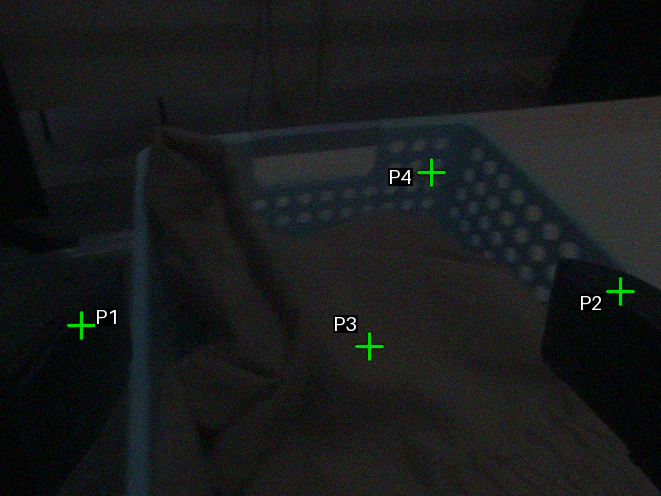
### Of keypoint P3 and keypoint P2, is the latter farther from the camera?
No.

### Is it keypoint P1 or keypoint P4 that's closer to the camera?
Keypoint P1.

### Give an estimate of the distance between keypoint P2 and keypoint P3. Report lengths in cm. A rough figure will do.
Around 16 centimetres.

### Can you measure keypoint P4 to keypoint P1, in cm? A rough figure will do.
Around 28 centimetres.

